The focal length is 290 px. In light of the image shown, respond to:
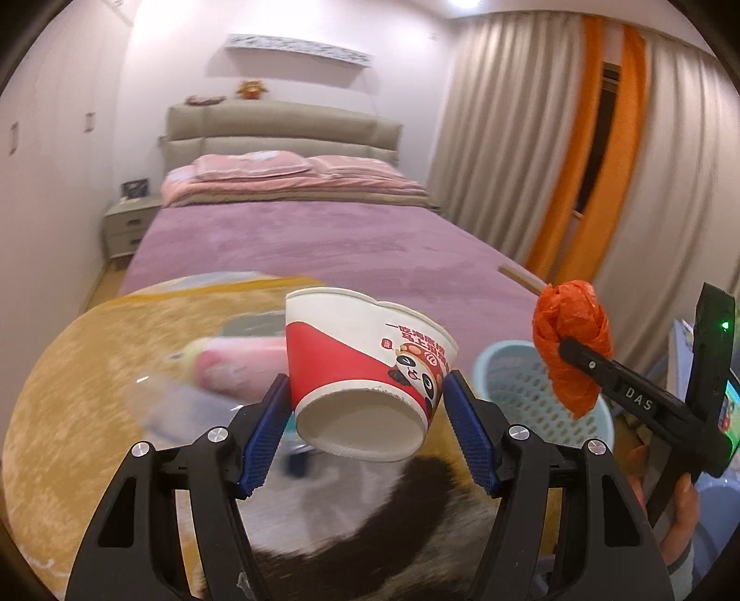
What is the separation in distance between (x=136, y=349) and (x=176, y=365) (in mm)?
65

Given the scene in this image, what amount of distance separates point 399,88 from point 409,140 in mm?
549

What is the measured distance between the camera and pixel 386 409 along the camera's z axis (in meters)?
0.090

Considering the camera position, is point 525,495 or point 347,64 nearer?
point 525,495

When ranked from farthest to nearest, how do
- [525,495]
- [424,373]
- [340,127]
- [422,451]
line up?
[340,127] → [422,451] → [424,373] → [525,495]

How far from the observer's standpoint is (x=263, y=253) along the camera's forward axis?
0.891 metres

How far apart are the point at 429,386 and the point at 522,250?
205.4cm

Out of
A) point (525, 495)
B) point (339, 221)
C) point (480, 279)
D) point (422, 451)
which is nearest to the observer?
point (525, 495)

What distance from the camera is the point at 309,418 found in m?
0.094

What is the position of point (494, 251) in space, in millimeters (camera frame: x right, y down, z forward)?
(683, -302, 1439)

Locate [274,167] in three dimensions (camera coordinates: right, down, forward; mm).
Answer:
(-538, -786, 1407)

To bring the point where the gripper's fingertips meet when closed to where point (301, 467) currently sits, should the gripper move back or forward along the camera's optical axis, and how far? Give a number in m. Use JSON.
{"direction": "forward", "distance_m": 0.059}

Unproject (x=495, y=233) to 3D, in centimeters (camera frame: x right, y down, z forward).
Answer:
(97.3, -57.3, 201.7)

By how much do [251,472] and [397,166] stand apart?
2813 mm

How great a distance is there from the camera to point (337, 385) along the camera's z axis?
0.291 ft

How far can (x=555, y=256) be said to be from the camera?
5.357 feet

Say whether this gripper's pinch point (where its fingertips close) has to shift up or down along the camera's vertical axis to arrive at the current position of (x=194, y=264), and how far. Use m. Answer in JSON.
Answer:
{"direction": "up", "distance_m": 0.166}

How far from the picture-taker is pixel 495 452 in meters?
0.065

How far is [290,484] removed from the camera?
0.612 feet

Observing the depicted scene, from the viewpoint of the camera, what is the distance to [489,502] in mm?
192

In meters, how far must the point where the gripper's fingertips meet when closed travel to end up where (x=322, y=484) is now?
0.129

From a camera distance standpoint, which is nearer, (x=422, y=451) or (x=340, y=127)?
(x=422, y=451)

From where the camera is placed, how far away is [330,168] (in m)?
1.576

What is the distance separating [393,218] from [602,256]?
4.446 feet

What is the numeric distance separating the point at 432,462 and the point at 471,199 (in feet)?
7.693

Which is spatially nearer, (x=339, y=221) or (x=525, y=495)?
(x=525, y=495)

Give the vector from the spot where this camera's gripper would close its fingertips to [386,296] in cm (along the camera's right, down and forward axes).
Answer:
(4.6, -6.5, 68.0)
